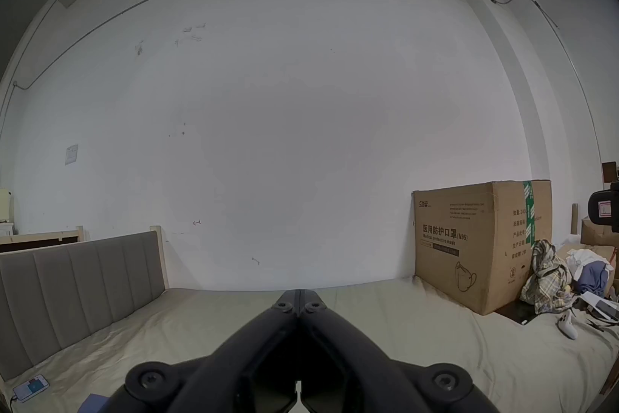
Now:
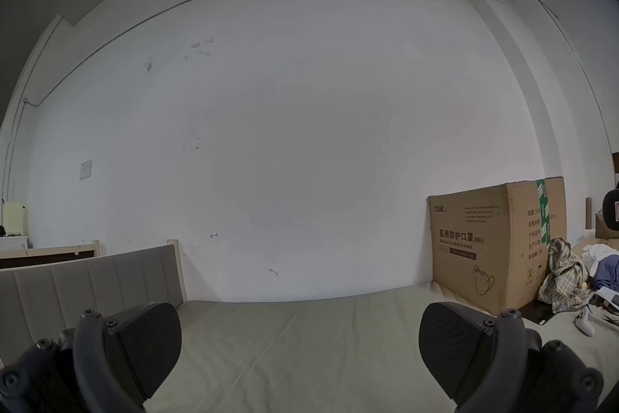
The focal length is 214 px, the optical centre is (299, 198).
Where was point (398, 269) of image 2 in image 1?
[380, 262]
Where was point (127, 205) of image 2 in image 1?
[112, 191]
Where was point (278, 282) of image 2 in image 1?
[260, 271]
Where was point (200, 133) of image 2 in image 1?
[187, 118]
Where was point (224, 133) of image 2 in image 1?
[210, 119]
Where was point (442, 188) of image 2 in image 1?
[427, 184]
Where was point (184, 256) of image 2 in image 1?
[166, 243]
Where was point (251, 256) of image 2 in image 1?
[233, 245]
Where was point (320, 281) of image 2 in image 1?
[302, 271]
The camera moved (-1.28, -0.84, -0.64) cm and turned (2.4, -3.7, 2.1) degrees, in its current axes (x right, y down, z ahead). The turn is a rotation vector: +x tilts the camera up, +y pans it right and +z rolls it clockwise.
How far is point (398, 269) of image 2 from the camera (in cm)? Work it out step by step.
In image 1: (380, 262)
Lens distortion: too large to triangulate
Depth by eye ≈ 108.9 cm
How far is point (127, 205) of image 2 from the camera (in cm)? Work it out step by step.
In image 1: (112, 191)
Lens distortion: too large to triangulate
Depth by eye ≈ 124.0 cm
